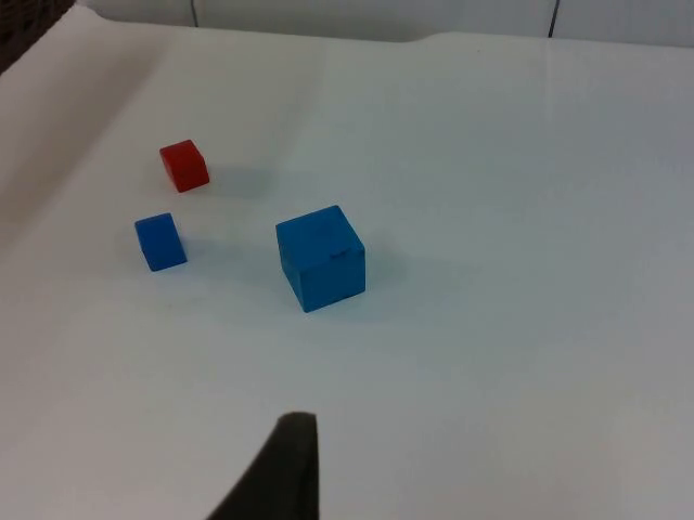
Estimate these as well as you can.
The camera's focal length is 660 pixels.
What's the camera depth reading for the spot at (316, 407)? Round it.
The z-distance from the camera to the spot at (316, 407) is 17 inches.
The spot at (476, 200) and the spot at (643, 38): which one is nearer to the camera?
Checking the spot at (476, 200) against the spot at (643, 38), the one with less depth is the spot at (476, 200).
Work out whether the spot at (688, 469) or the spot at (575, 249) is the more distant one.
Of the spot at (688, 469) and the spot at (575, 249), the camera is farther from the spot at (575, 249).
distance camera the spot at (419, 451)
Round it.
By my estimate, the spot at (419, 451) is 16 inches from the camera.
